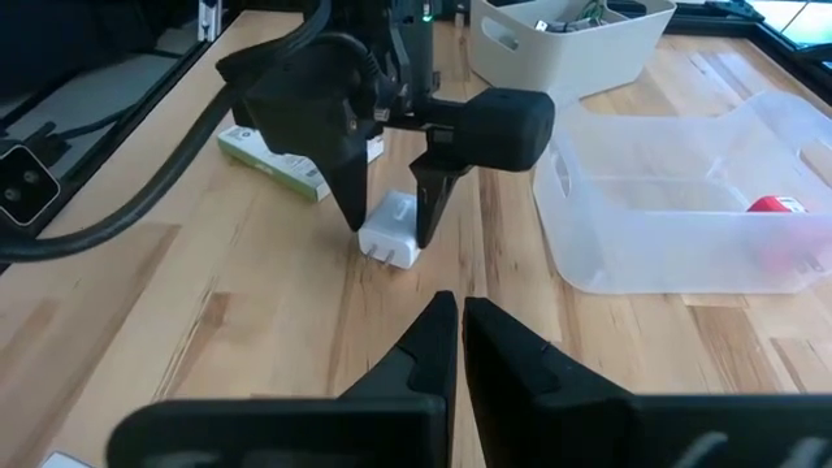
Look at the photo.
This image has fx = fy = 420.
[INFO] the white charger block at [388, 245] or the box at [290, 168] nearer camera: The white charger block.
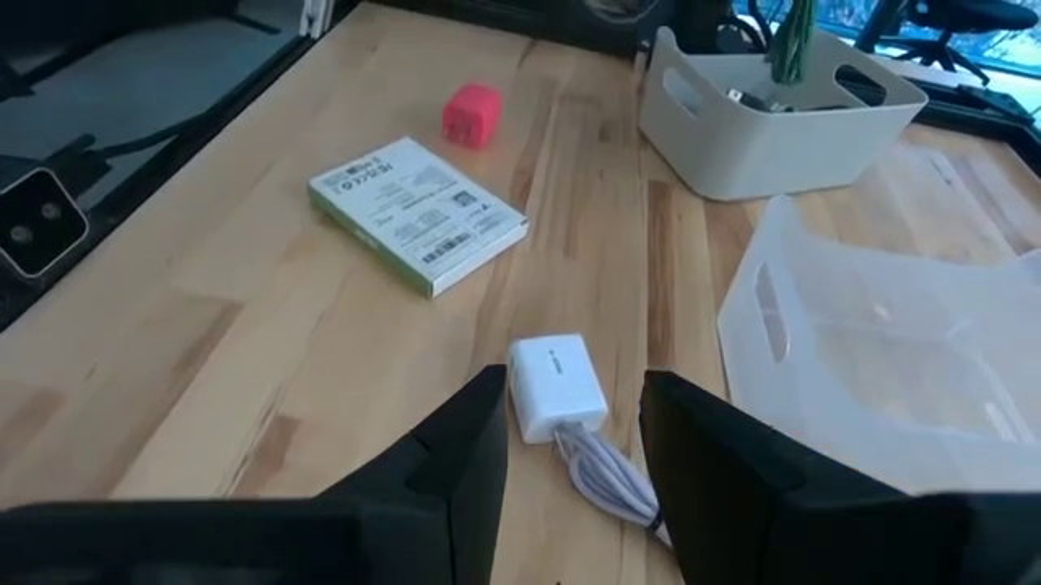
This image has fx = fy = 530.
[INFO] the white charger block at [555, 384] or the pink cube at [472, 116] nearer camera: The white charger block.
